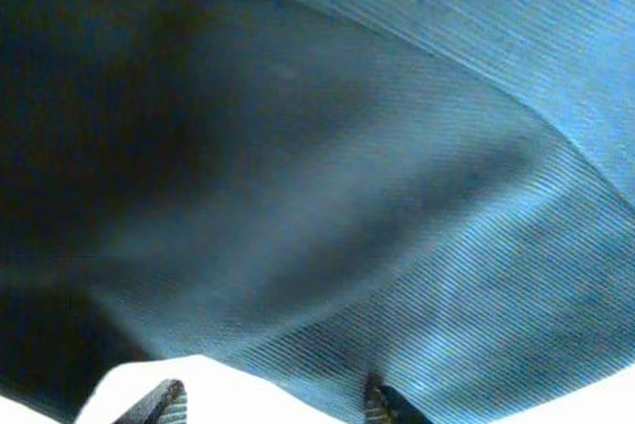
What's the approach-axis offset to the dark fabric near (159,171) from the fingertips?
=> About 8 mm, forward only.
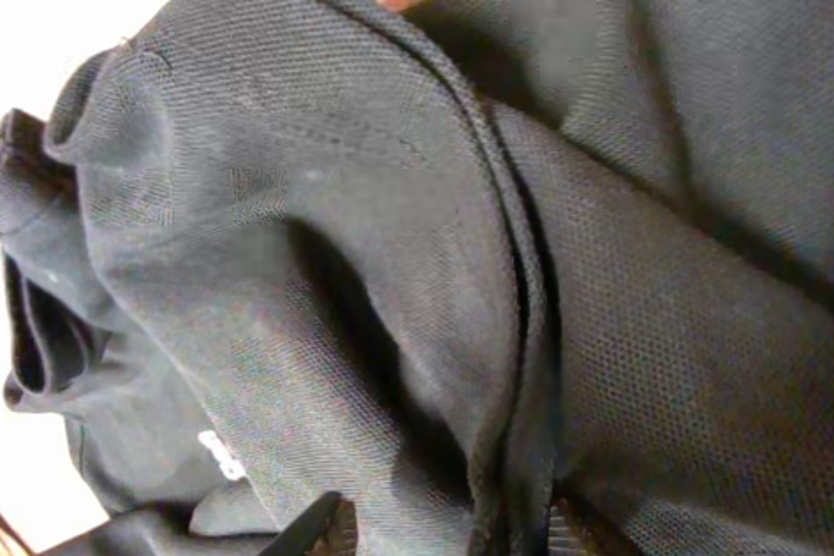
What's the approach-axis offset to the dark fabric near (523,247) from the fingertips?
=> About 12 mm, forward only.
